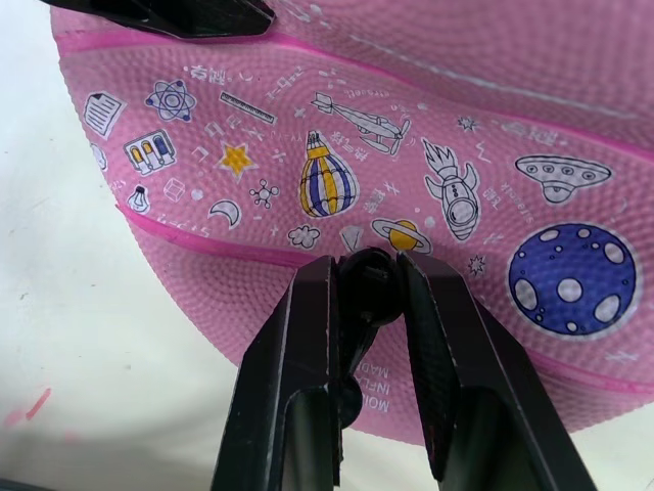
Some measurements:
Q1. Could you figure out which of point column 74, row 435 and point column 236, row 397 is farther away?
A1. Point column 74, row 435

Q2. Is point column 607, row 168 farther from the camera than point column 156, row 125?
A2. Nope

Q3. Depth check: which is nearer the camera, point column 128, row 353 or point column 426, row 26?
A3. Point column 426, row 26

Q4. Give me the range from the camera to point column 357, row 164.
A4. About 10.8 centimetres

